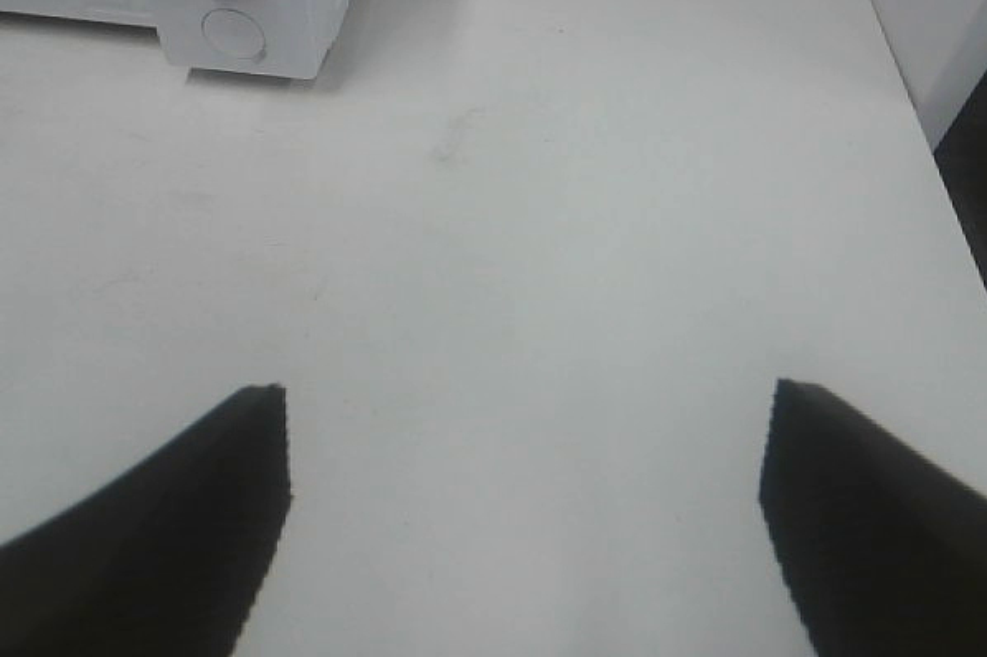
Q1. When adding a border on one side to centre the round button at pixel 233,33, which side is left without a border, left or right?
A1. right

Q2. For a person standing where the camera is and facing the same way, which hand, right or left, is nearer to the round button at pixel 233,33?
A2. left

